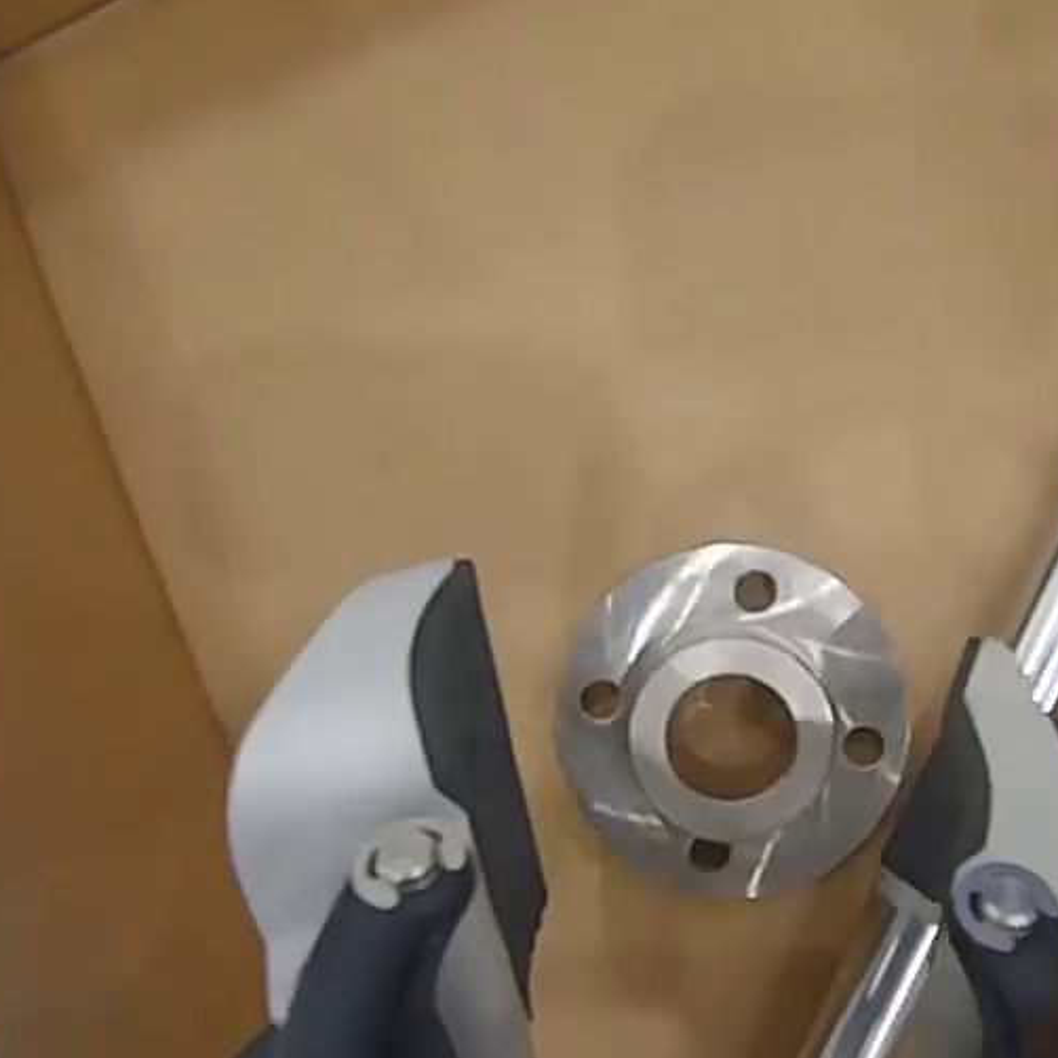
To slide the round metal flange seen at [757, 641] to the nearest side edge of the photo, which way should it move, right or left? right
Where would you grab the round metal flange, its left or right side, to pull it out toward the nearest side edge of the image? right
